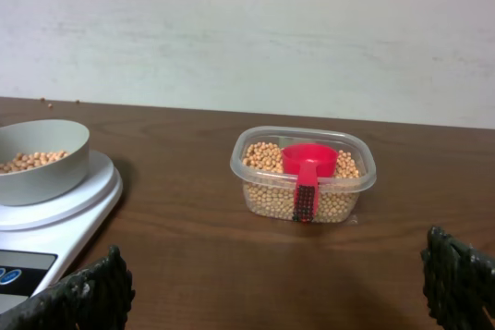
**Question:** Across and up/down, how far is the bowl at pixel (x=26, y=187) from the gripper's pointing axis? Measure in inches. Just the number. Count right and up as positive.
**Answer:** [-8.9, -2.6]

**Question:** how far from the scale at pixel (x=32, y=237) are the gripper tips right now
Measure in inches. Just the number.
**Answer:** 11.6

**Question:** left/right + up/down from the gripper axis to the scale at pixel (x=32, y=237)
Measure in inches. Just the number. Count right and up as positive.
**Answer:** [-8.9, -4.4]

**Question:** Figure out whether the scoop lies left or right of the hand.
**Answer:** right

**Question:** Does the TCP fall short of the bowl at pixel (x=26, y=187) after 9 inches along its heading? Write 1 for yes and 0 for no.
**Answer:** 0

